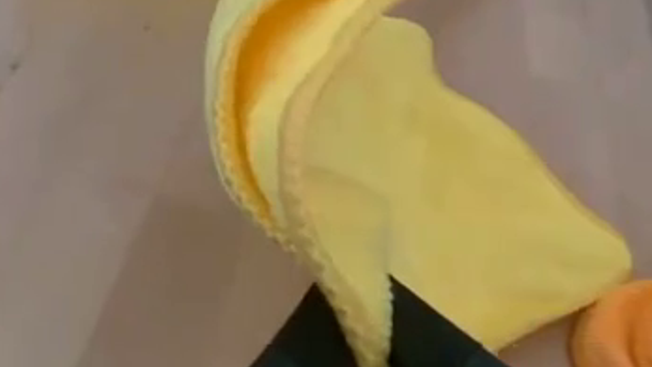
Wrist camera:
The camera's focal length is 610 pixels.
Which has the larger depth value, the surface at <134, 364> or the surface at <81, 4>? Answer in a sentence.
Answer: Of the surface at <134, 364> and the surface at <81, 4>, the one with the larger depth is the surface at <81, 4>.
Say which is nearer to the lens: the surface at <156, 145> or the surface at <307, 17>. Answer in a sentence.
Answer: In the comparison between the surface at <156, 145> and the surface at <307, 17>, the closer to the camera is the surface at <307, 17>.
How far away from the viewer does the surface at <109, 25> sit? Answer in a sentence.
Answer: The surface at <109, 25> appears at a camera distance of 34.9 centimetres.
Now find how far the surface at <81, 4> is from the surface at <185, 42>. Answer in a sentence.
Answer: The distance of the surface at <185, 42> from the surface at <81, 4> is about 6.7 centimetres.
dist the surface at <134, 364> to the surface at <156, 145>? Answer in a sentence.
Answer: distance from the surface at <134, 364> to the surface at <156, 145> is roughly 11.3 centimetres
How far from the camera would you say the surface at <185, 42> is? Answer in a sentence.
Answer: Relative to the camera, the surface at <185, 42> sits at a depth of 35.2 centimetres.
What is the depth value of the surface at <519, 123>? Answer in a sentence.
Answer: The surface at <519, 123> sits 36.5 centimetres from the camera.
